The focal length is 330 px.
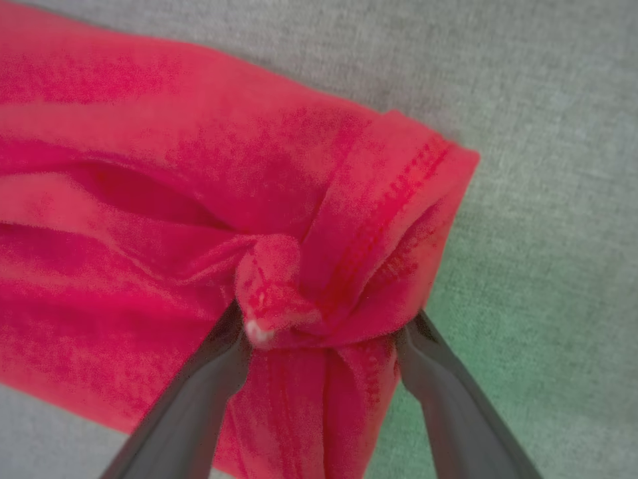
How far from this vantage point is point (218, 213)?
3.53 inches

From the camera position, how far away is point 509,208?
0.090m

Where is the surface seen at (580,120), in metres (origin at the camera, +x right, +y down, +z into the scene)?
(0.070, -0.032, 0.086)

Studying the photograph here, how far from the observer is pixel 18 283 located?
10.1 cm

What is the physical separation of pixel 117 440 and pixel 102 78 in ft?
0.400

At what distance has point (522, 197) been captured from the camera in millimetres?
89

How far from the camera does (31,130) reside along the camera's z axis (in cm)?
9.2

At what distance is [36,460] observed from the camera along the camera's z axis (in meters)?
0.125

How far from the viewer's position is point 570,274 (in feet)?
0.296

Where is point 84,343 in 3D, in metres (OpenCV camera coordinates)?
(-0.071, 0.032, 0.098)

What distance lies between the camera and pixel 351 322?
8.6cm

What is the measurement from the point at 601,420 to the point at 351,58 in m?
0.128

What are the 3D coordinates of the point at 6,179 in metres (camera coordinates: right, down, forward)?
(-0.096, -0.018, 0.097)

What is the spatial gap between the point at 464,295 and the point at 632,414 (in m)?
0.063

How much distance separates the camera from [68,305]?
0.101 meters

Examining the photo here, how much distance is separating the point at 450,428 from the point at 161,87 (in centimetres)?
10.8

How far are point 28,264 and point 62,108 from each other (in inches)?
1.91

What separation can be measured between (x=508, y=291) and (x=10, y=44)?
16.4 centimetres
